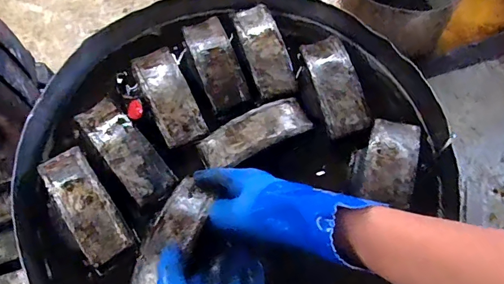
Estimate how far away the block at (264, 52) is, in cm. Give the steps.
Endpoints: (249, 8), (282, 96)
Actual size ≈ 13.9 cm
Size in the image = √((282 − 249)² + (96 − 8)²) = 94 px
Focal length ≈ 390 px
Distance from the camera = focal length × actual size ÷ size in the image = 390 × 13.9 ÷ 94 = 57.7 cm
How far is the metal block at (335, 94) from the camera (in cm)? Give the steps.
Endpoints: (322, 39), (353, 133)
Actual size ≈ 14.0 cm
Size in the image = √((353 − 322)² + (133 − 39)²) = 99 px
Distance from the camera = focal length × actual size ÷ size in the image = 390 × 14.0 ÷ 99 = 55.2 cm
